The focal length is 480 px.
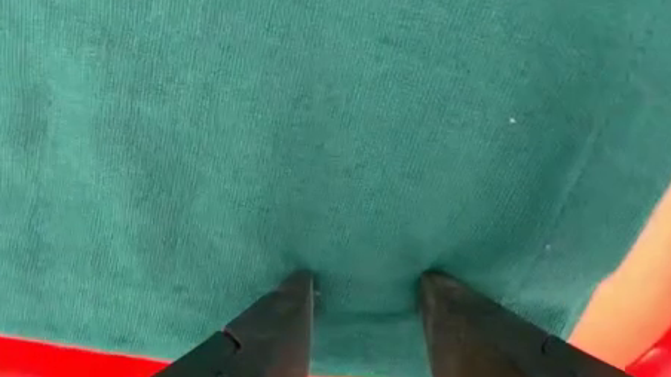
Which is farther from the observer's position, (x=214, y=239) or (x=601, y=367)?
(x=214, y=239)

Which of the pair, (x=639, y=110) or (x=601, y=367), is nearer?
(x=601, y=367)

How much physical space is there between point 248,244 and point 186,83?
0.035 metres

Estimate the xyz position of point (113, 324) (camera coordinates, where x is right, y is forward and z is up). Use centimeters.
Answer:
(-5.1, 10.5, -3.1)

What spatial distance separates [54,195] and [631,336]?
0.136 m

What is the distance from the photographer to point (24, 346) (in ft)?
0.349

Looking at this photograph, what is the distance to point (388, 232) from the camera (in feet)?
0.344

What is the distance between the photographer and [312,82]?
9.5 cm

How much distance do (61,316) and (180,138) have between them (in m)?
0.051

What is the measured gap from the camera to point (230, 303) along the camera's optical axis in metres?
0.106

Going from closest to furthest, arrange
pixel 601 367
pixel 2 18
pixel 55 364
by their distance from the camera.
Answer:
1. pixel 601 367
2. pixel 2 18
3. pixel 55 364

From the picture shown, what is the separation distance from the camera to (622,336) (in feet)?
0.386

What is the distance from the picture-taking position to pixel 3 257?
0.099 metres

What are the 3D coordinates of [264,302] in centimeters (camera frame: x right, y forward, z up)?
(-1.3, 8.5, -2.0)

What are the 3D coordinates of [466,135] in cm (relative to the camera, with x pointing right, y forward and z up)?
(2.6, 10.0, 1.1)

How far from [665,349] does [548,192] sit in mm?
54

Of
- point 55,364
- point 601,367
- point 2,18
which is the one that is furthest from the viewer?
point 55,364

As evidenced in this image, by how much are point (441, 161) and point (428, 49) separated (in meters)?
0.022

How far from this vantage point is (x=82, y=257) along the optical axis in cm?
10.1

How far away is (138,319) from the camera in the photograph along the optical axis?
10.6cm

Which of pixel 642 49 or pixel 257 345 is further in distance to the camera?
pixel 642 49

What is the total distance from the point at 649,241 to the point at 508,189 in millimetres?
37

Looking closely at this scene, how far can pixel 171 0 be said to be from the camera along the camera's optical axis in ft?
0.287
